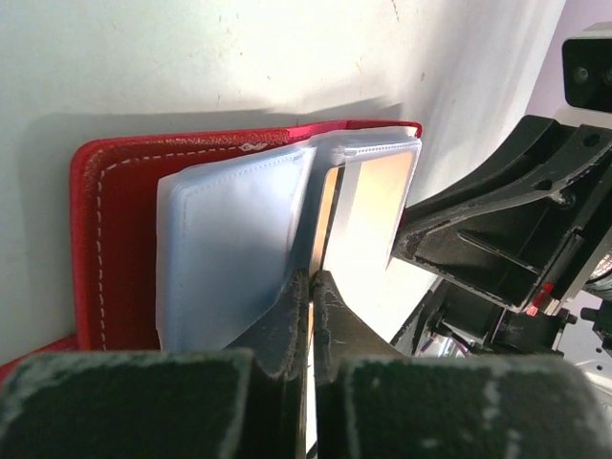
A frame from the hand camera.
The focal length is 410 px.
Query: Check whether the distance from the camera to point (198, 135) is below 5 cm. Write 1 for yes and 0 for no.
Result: 0
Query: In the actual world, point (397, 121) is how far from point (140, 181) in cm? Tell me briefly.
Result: Point (140, 181) lies at a distance from point (397, 121) of about 12.9 cm.
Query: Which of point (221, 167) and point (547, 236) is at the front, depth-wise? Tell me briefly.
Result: Weighing point (221, 167) against point (547, 236) for camera distance, the nearer is point (221, 167).
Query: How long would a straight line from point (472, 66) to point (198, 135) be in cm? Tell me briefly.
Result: The 3D distance between point (472, 66) and point (198, 135) comes to 24.2 cm.
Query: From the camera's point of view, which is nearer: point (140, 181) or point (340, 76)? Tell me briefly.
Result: Looking at point (140, 181) and point (340, 76), the camera sits closer to point (140, 181).
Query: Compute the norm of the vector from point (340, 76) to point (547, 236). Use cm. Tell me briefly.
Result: The distance from point (340, 76) to point (547, 236) is 14.3 cm.
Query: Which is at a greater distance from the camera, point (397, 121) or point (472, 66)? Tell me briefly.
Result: Comparing point (472, 66) and point (397, 121), the more distant object is point (472, 66).
